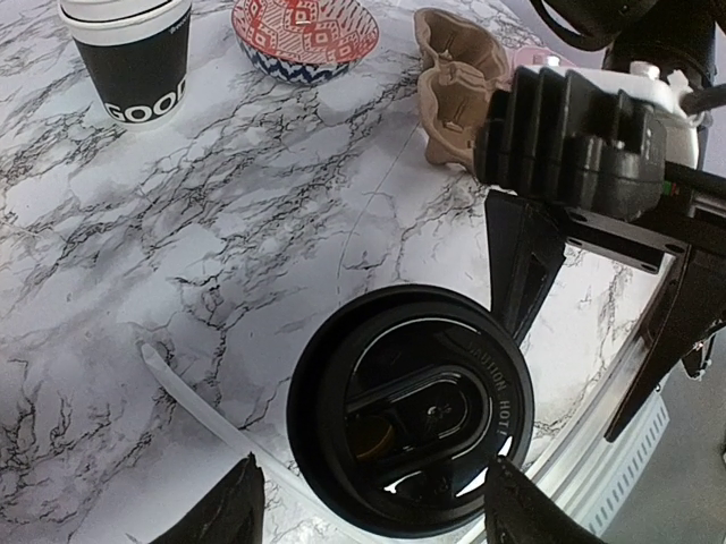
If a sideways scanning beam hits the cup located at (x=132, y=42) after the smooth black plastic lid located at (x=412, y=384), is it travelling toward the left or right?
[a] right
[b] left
b
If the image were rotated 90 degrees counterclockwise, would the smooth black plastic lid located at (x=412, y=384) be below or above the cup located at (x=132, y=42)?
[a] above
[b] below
a
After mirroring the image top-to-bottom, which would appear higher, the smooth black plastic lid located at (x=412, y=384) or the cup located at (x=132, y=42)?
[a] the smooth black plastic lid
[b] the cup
a
